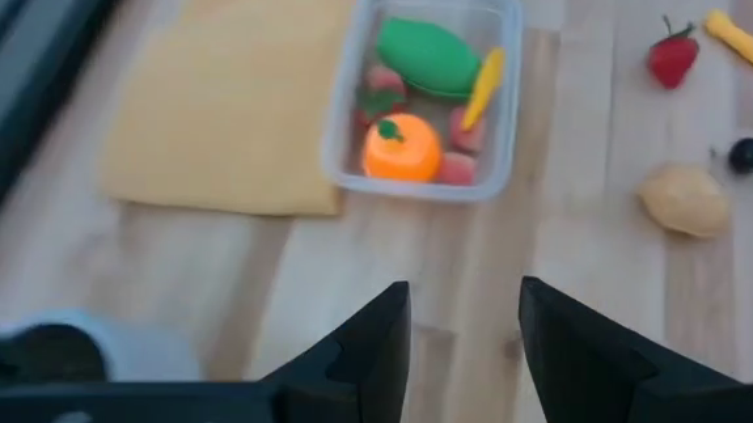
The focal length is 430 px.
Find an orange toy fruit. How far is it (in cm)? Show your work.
Position in the image: (402, 148)
Endpoints: (366, 141), (442, 152)
Size in the image = √((442 - 366)² + (152 - 141)²) = 77 px
True size ≈ 5.1 cm
Depth = focal length × true size / size in the image = 430 × 5.1 / 77 = 28.5 cm
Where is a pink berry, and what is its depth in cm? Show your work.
Position in the image: (466, 140)
Endpoints: (449, 126), (485, 134)
Size in the image = √((485 - 449)² + (134 - 126)²) = 37 px
True size ≈ 2.7 cm
Depth = focal length × true size / size in the image = 430 × 2.7 / 37 = 31.4 cm
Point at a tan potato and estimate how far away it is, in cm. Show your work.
Position in the image: (685, 199)
Endpoints: (677, 231), (695, 165)
Size in the image = √((695 - 677)² + (231 - 165)²) = 68 px
True size ≈ 4.4 cm
Depth = focal length × true size / size in the image = 430 × 4.4 / 68 = 27.8 cm
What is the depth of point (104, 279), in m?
0.302
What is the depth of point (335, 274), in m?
0.297
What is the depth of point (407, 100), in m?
0.325
